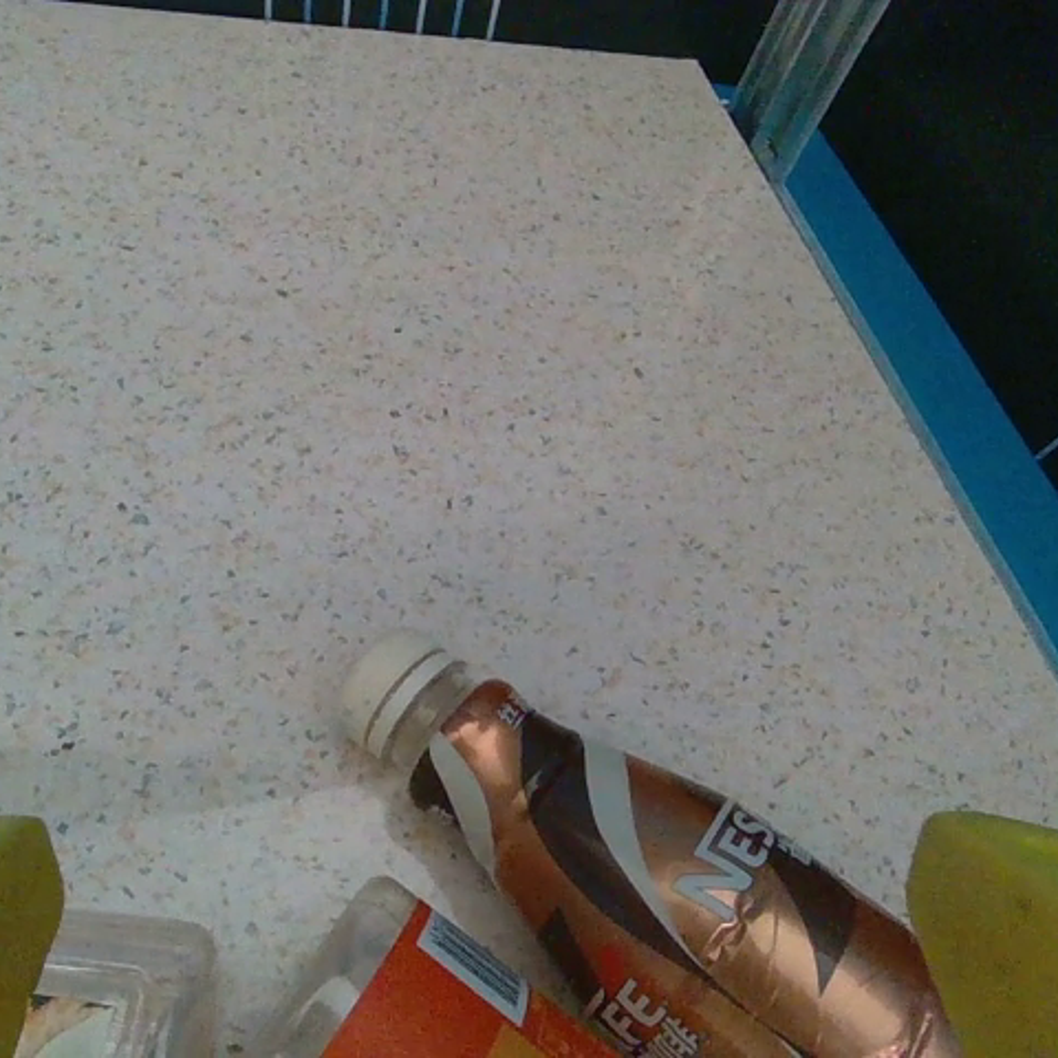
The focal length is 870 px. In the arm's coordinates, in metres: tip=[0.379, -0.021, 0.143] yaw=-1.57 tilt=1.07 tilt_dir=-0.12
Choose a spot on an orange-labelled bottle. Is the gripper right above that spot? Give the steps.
Orange-labelled bottle: at (488, 1003)
Going straight down, the gripper lands at: (392, 963)
Error right in the picture ≈ 0.018 m
Error up in the picture ≈ -0.005 m
Picture right, in the arm's axes = (cos(yaw), sin(yaw)) = (cos(-1.57), sin(-1.57)) = (0.001, -1.000)
Picture up, in the arm's axes = (-sin(yaw), cos(yaw)) = (1.000, 0.001)
Move = error right × picture right + error up × picture up = 0.018 × (0.001, -1.000) + (-0.005) × (1.000, 0.001) = (-0.005, -0.018) m
Goal = tip + move = (0.379, -0.021) + (-0.005, -0.018) = (0.374, -0.039) m
Distance to move = √((-0.005)² + (-0.018)²) = 0.019 m
Lined up (within 0.02 m)? 0.019 < 0.02, so yes
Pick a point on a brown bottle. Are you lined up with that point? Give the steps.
Brown bottle: at (686, 860)
Going straight down, the gripper lands at: (392, 963)
Error right in the picture ≈ 0.060 m
Error up in the picture ≈ 0.021 m
Picture right, in the arm's axes = (cos(yaw), sin(yaw)) = (cos(-1.57), sin(-1.57)) = (0.001, -1.000)
Picture up, in the arm's axes = (-sin(yaw), cos(yaw)) = (1.000, 0.001)
Move = error right × picture right + error up × picture up = 0.060 × (0.001, -1.000) + 0.021 × (1.000, 0.001) = (0.021, -0.060) m
Goal = tip + move = (0.379, -0.021) + (0.021, -0.060) = (0.400, -0.081) m
Distance to move = √(0.021² + (-0.060)²) = 0.064 m
Lined up (within 0.02 m)? 0.064 ≥ 0.02, so no
